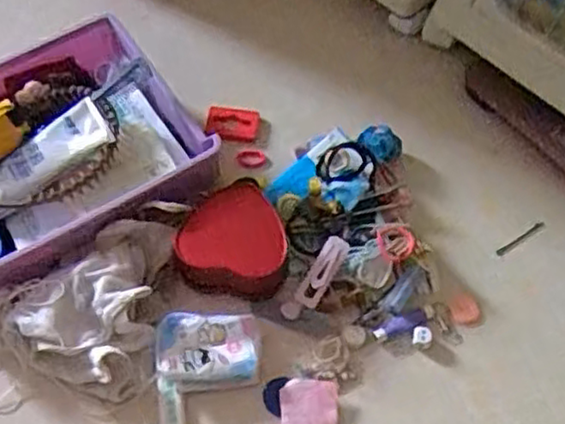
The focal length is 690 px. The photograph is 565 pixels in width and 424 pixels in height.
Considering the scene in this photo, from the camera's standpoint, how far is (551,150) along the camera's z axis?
0.666m

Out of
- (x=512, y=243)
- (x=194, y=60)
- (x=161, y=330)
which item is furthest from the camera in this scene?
(x=194, y=60)

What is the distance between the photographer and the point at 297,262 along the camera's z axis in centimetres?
58.6

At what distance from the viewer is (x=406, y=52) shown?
0.712 metres

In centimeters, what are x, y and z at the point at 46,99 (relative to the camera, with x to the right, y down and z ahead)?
(-21.9, -10.4, 63.4)

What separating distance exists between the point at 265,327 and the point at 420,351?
12.7 cm

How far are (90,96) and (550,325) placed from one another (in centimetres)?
43.3

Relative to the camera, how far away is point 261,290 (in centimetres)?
56.6

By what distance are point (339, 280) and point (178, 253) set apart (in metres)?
0.135

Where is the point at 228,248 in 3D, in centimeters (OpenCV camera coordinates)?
(-4.4, 3.0, 56.3)

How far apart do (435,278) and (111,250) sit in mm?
271

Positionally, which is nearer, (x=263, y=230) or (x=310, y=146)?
(x=263, y=230)

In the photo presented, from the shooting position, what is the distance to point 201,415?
0.533 meters

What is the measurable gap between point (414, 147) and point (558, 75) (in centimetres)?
13.5

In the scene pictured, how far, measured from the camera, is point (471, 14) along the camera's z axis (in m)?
0.661

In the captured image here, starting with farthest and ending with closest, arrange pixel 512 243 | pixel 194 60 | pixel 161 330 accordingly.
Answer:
pixel 194 60 → pixel 512 243 → pixel 161 330

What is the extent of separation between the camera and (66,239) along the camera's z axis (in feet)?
1.802

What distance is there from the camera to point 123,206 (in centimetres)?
55.4

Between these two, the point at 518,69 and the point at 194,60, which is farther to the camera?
the point at 194,60

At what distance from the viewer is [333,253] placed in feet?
1.919

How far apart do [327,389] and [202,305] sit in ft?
0.390

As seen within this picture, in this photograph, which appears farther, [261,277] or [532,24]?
[532,24]

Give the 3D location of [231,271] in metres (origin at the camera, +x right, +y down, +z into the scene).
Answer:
(-0.041, 0.049, 0.561)
